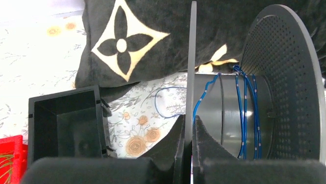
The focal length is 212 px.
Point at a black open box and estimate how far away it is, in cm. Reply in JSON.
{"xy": [65, 120], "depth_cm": 43.1}
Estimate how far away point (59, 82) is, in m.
0.464
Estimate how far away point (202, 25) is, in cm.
36.8
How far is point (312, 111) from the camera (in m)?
0.106
